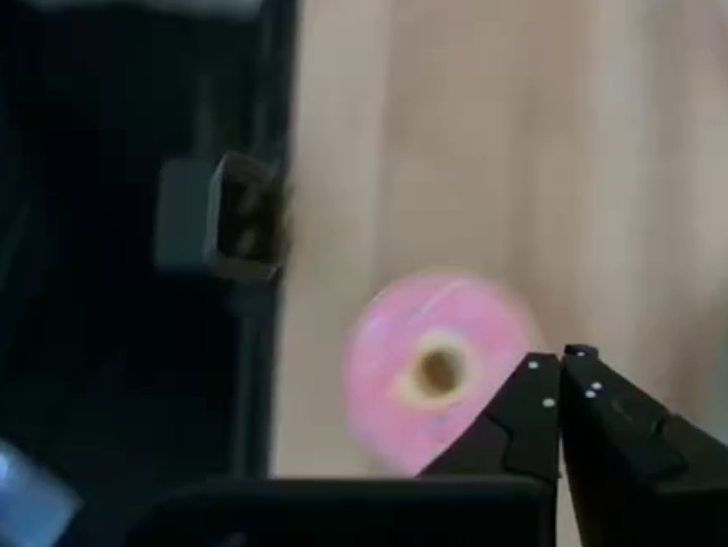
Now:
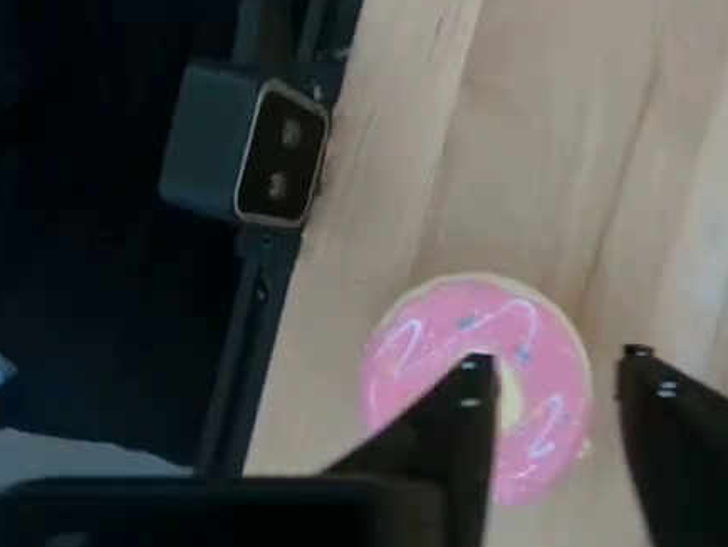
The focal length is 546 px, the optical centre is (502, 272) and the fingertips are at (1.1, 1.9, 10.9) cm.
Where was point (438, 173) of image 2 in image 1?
[378, 214]
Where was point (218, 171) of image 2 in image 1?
[197, 230]
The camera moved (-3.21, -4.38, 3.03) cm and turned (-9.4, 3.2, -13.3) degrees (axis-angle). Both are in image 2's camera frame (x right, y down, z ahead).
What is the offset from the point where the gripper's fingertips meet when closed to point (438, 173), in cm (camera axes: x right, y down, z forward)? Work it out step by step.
Match in image 1: (378, 214)
Lens distortion: small
Without the rotation = (378, 214) rotated by (9.4, -3.2, 13.3) degrees = (369, 88)
Parallax in y = 88 - 173 = -85 px
Pixels from centre = 88 - 272 = -184 px
Depth = (focal length · move down - pixels from centre · move ahead) / parallax = (546 · (-4.38) - (-184) · 3.03) / (-85) = (-2391.48 - (-557.52)) / (-85) = -1833.96 / (-85) = 21.6 cm
Right of the camera = (x - centre x) · depth / focal length = (438 - 502) · 21.6 / 546 = -2.5 cm
Down from the camera = (y - centre y) · depth / focal length = (173 - 272) · 21.6 / 546 = -3.9 cm
Offset = (right, down, depth) - fingertips = (-2.5, -3.9, 21.6) - (1.1, 1.9, 10.9) = (-3.6, -5.8, 10.7) cm
Is that point where the fingertips would close? no
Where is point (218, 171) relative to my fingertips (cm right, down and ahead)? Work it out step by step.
Match in image 1: (197, 230)
Lens distortion: small
Without the rotation = (197, 230) rotated by (9.4, -3.2, 13.3) degrees = (173, 57)
Parallax in y = 57 - 171 = -114 px
Pixels from centre = 57 - 272 = -215 px
Depth = (focal length · move down - pixels from centre · move ahead) / parallax = (546 · (-4.38) - (-215) · 3.03) / (-114) = (-2391.48 - (-651.45)) / (-114) = -1740.03 / (-114) = 15.3 cm
Right of the camera = (x - centre x) · depth / focal length = (218 - 502) · 15.3 / 546 = -8.0 cm
Down from the camera = (y - centre y) · depth / focal length = (171 - 272) · 15.3 / 546 = -2.8 cm
Offset = (right, down, depth) - fingertips = (-8.0, -2.8, 15.3) - (1.1, 1.9, 10.9) = (-9.1, -4.7, 4.4) cm
Is that point where the fingertips would close? no
